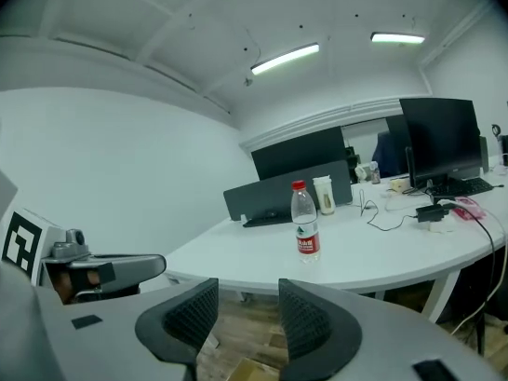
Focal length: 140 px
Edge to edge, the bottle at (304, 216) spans 5.6 centimeters.
